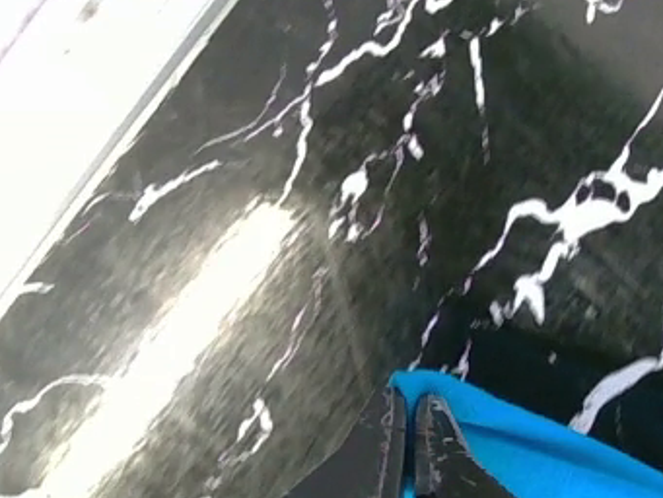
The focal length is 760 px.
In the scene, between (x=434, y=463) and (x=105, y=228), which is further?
(x=105, y=228)

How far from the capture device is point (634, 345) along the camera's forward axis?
8.13 inches

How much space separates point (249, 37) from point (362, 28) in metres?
0.030

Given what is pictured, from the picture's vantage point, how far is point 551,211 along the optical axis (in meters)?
0.206

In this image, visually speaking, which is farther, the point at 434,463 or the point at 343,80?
the point at 343,80

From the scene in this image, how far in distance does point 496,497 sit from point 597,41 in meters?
0.150

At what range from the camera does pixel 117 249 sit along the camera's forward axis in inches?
8.50

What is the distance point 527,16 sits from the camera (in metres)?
0.204

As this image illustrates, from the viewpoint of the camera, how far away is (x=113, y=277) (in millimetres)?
217

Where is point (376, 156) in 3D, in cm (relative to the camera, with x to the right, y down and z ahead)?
(1.3, -2.5, 20.9)

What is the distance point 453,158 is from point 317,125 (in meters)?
0.038

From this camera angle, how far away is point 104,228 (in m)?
0.216

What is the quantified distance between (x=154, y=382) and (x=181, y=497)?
0.114ft

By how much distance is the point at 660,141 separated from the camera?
7.98 inches

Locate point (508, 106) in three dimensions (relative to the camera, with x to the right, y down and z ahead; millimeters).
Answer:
(48, -39, 205)

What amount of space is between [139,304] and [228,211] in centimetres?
3.6

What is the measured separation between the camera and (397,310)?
21.1 centimetres

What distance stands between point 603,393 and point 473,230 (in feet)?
0.199

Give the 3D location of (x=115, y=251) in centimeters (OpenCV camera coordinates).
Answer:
(-5.8, 0.1, 21.6)

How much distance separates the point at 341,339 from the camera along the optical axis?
0.213m
